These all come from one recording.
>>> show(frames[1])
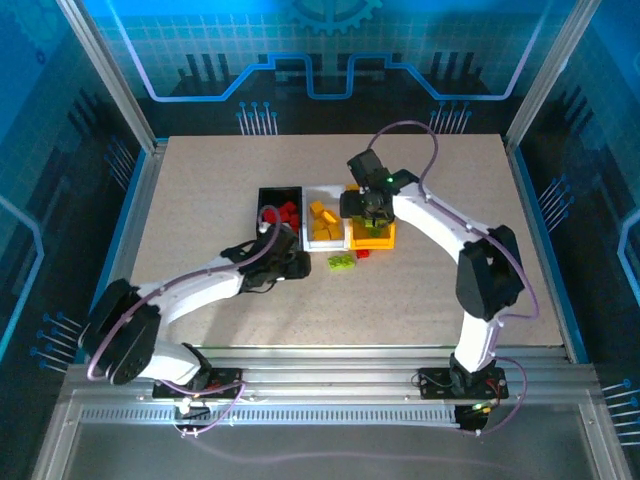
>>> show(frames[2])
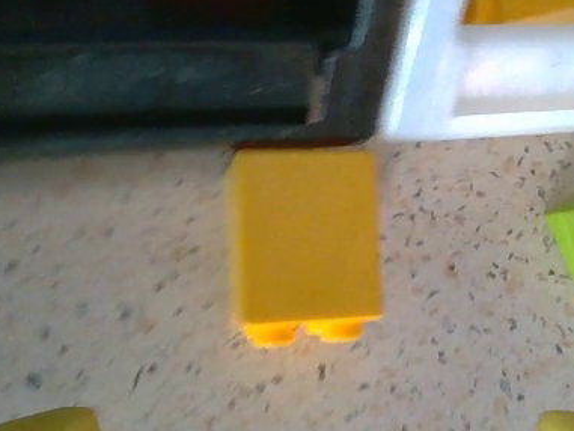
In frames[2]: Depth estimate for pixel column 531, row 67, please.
around 13.0 cm
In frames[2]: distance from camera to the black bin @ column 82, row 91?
around 11.6 cm
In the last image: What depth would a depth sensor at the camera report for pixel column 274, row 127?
around 12.7 cm
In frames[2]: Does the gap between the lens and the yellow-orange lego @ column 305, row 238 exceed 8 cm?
yes
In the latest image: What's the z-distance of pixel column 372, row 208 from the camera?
around 13.2 cm
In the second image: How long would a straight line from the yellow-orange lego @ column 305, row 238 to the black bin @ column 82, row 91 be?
around 5.4 cm
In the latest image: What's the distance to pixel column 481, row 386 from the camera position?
around 16.6 cm
